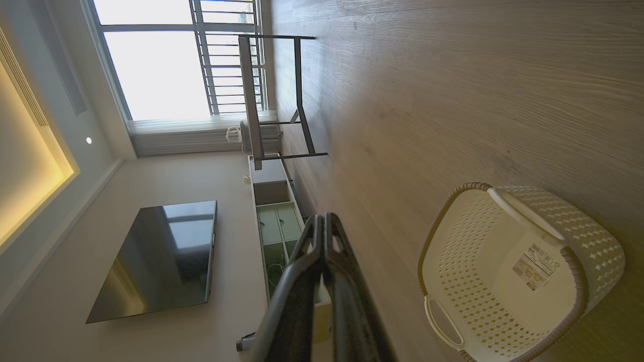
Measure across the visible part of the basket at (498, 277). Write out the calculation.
Real span ≈ 31.8 cm
Endpoints: (443, 341), (566, 201)
Apparent span = √((566 − 443)² + (341 − 201)²) = 186 px
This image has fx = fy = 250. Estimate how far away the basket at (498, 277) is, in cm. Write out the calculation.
Distance from the camera = focal length × real span ÷ apparent span = 250 × 31.8 ÷ 186 = 42.7 cm
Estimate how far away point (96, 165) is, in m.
3.036
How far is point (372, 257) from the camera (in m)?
1.134
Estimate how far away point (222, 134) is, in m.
3.708
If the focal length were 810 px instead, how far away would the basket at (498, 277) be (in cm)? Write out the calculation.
Distance from the camera = focal length × real span ÷ apparent span = 810 × 31.8 ÷ 186 = 138.5 cm
